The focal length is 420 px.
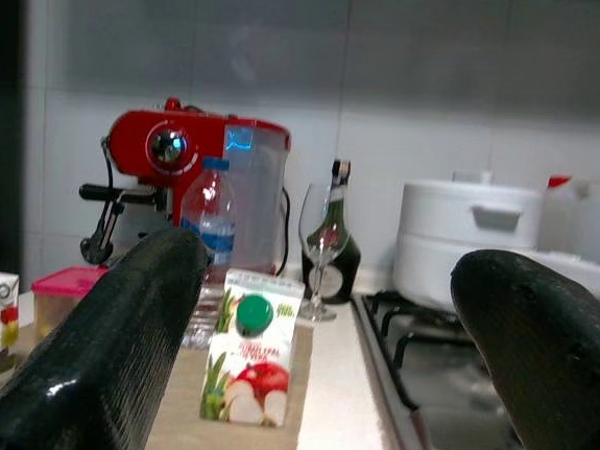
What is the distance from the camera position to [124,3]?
0.796m

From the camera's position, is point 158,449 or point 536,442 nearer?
point 536,442

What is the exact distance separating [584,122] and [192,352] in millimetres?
812

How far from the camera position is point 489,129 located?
31.42 inches

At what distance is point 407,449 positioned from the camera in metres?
0.310

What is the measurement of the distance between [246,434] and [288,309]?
99 millimetres

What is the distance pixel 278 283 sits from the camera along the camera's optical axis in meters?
0.354

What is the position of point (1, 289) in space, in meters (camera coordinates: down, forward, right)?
(0.050, 0.321, -0.232)

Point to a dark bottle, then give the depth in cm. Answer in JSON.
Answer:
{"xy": [337, 238], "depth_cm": 65.9}

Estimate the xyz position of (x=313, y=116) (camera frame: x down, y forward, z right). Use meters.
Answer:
(-0.206, 0.797, 0.024)

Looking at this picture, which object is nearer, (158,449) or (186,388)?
(158,449)

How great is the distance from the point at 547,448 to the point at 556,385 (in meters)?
0.012

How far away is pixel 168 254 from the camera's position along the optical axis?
8.2 centimetres

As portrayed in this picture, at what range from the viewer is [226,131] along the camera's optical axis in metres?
0.571

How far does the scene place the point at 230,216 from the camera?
0.459 metres

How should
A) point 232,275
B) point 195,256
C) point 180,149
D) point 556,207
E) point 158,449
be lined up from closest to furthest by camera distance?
point 195,256, point 158,449, point 232,275, point 180,149, point 556,207

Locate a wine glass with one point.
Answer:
(322, 255)

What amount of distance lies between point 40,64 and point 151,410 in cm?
93.4

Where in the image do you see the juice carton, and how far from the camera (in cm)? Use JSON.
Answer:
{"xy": [246, 360], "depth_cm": 33.0}

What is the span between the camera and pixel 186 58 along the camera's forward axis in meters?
0.806
